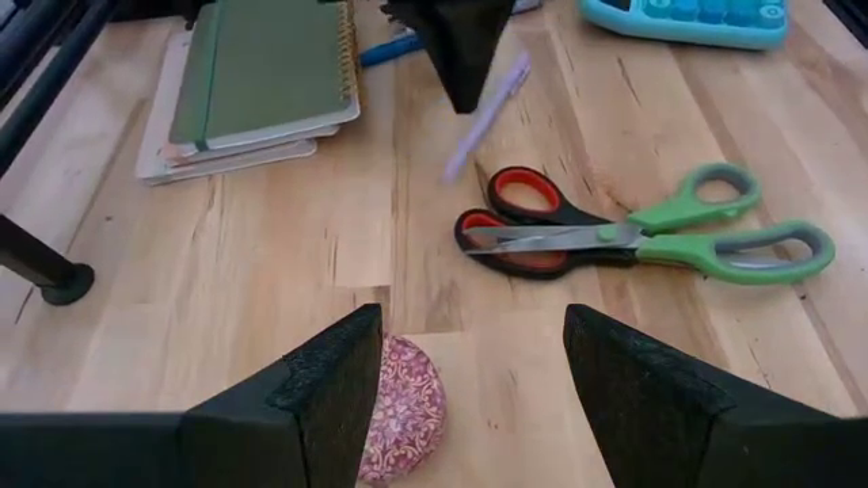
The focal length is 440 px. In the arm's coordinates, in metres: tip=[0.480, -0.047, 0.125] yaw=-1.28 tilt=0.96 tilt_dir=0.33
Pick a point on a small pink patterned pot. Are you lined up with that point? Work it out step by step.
Small pink patterned pot: at (408, 420)
Going straight down, the gripper lands at: (477, 434)
Error right in the picture ≈ -0.028 m
Error up in the picture ≈ -0.003 m
Picture right, in the arm's axes = (cos(yaw), sin(yaw)) = (cos(-1.28), sin(-1.28)) = (0.287, -0.958)
Picture up, in the arm's axes = (-sin(yaw), cos(yaw)) = (0.958, 0.287)
Move = error right × picture right + error up × picture up = -0.028 × (0.287, -0.958) + (-0.003) × (0.958, 0.287) = (-0.011, 0.026) m
Target = tip + move = (0.480, -0.047) + (-0.011, 0.026) = (0.469, -0.021) m
Distance to move = √((-0.011)² + 0.026²) = 0.028 m
Lined up (within 0.02 m)? 0.028 ≥ 0.02, so no
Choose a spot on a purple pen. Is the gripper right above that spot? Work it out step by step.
Purple pen: at (520, 69)
Going straight down, the gripper lands at: (477, 434)
Error right in the picture ≈ 0.050 m
Error up in the picture ≈ 0.270 m
Picture right, in the arm's axes = (cos(yaw), sin(yaw)) = (cos(-1.28), sin(-1.28)) = (0.287, -0.958)
Picture up, in the arm's axes = (-sin(yaw), cos(yaw)) = (0.958, 0.287)
Move = error right × picture right + error up × picture up = 0.050 × (0.287, -0.958) + 0.270 × (0.958, 0.287) = (0.273, 0.030) m
Target = tip + move = (0.480, -0.047) + (0.273, 0.030) = (0.753, -0.017) m
Distance to move = √(0.273² + 0.030²) = 0.275 m
Lined up (within 0.02 m)? 0.275 ≥ 0.02, so no
